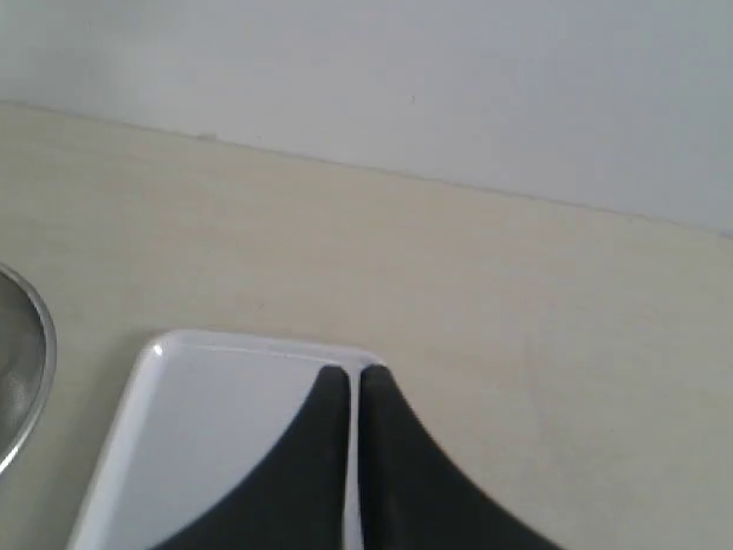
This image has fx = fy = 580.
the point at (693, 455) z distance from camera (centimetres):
48.7
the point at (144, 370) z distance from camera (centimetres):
45.4
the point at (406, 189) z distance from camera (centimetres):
67.3
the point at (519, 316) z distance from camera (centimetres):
56.2
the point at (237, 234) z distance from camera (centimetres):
58.2
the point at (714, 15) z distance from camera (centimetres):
50.7
